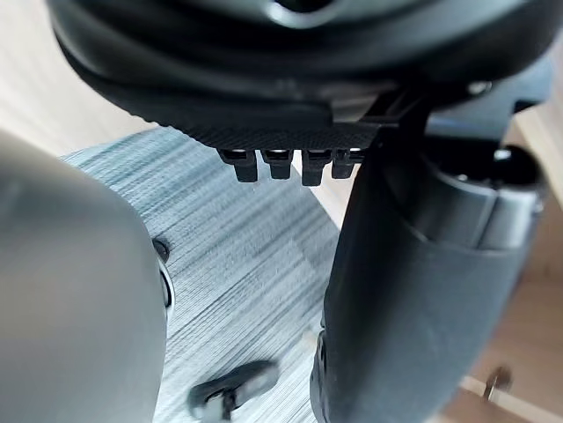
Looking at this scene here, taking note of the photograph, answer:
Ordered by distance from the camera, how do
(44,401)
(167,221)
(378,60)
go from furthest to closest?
(167,221) > (44,401) > (378,60)

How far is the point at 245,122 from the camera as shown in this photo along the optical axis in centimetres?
5.9

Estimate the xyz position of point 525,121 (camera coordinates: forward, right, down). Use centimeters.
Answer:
(25.9, 23.0, -10.2)

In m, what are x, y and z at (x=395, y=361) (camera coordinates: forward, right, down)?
(0.055, 0.021, 0.029)

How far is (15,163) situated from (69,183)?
0.110 ft

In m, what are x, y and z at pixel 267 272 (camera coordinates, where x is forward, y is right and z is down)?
(0.616, -0.060, 0.113)

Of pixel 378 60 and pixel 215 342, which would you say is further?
pixel 215 342

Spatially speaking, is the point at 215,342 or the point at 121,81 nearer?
the point at 121,81

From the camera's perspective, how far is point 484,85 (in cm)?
4.4

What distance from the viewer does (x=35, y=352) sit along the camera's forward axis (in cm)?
8.8

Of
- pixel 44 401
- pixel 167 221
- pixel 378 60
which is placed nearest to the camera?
pixel 378 60

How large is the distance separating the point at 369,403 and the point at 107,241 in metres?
0.149

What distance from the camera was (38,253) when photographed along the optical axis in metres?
0.104

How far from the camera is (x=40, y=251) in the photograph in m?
0.105

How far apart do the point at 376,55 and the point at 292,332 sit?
64.7cm

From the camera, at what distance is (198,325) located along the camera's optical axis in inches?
21.91

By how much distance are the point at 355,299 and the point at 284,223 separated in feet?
1.925

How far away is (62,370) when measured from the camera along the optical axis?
9.7 centimetres

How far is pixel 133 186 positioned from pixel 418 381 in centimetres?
61.0

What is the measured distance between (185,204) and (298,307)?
352 millimetres

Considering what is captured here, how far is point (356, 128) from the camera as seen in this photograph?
0.200 ft

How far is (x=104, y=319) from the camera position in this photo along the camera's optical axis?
12.4 centimetres

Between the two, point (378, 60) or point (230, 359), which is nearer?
point (378, 60)
